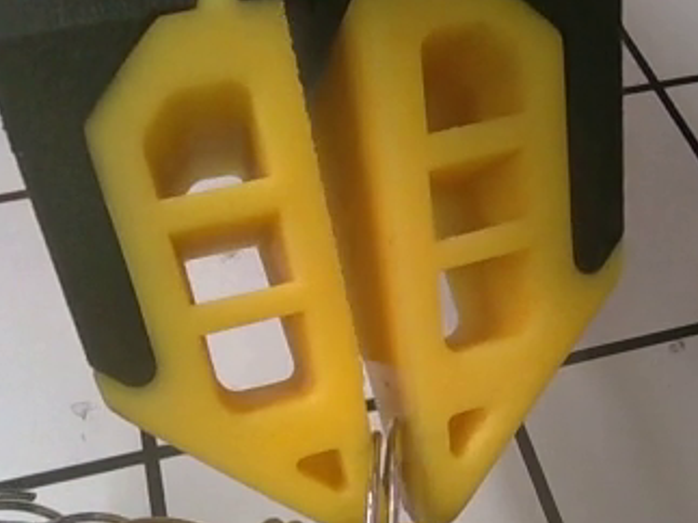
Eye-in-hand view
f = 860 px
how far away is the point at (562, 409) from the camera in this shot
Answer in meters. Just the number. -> 0.242
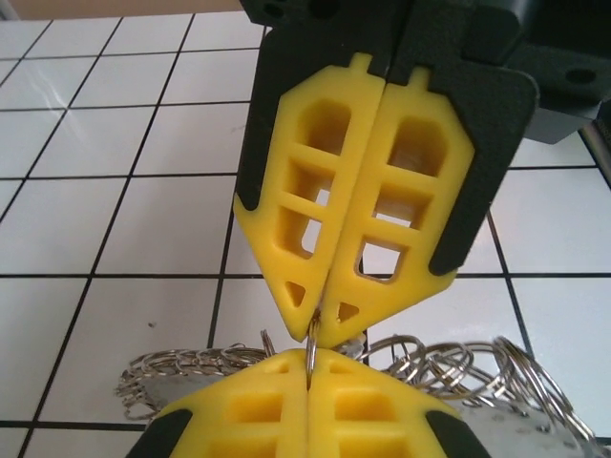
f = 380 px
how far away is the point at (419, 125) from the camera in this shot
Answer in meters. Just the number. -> 0.074
